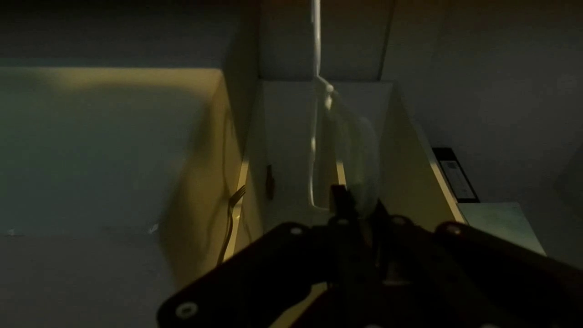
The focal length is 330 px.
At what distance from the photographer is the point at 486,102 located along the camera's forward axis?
1.011 meters

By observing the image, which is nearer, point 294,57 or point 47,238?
point 47,238

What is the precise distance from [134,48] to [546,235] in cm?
129.5

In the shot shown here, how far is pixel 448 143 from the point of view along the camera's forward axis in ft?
3.628

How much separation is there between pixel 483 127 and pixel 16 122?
1.151m

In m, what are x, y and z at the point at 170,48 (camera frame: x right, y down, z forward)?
(-0.193, -0.183, 0.522)

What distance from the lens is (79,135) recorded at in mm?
334

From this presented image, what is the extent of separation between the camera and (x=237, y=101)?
576 mm

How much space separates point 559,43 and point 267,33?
78.7 centimetres

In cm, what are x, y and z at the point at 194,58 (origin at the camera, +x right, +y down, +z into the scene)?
(-14.5, -15.8, 49.1)

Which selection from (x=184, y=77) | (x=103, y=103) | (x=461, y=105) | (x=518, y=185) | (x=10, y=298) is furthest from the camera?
(x=518, y=185)

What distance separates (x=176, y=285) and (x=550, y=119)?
1209 millimetres

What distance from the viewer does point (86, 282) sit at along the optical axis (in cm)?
28.1

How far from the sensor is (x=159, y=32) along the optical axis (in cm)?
57.8

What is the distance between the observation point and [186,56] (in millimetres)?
497

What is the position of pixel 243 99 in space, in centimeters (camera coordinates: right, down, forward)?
(-9.7, -12.7, 64.5)

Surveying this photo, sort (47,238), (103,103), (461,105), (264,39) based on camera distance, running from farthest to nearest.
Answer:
(461,105)
(264,39)
(103,103)
(47,238)

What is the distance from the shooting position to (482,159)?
3.760 ft

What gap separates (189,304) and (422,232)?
0.274 feet

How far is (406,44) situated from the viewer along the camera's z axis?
875 millimetres

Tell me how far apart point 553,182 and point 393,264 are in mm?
1421

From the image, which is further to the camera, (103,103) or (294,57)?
(294,57)

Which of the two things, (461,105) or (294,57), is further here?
(461,105)
